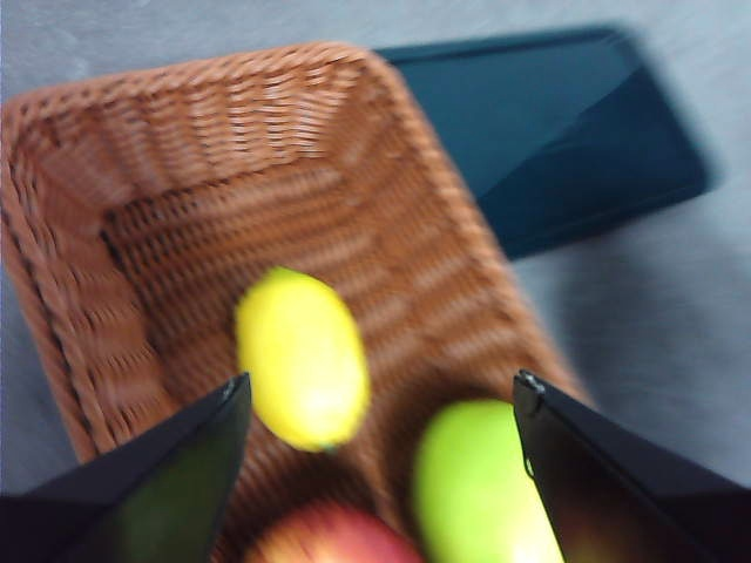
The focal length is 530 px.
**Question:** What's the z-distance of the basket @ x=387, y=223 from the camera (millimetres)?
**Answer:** around 301 millimetres

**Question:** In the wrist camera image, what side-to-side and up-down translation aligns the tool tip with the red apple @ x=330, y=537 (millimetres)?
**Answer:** left: 19 millimetres, then down: 80 millimetres

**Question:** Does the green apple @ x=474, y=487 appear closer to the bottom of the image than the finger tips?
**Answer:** yes

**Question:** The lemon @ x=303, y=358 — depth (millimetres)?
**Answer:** around 221 millimetres

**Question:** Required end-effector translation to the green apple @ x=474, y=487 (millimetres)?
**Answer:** right: 35 millimetres, then down: 77 millimetres, then forward: 53 millimetres

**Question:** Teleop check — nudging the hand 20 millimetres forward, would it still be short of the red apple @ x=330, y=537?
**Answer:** yes

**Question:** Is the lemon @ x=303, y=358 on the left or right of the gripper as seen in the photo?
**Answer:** left

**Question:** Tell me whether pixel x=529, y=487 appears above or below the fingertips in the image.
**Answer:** below

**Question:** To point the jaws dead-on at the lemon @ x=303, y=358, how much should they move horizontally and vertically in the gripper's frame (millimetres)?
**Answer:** left: 34 millimetres, then down: 35 millimetres

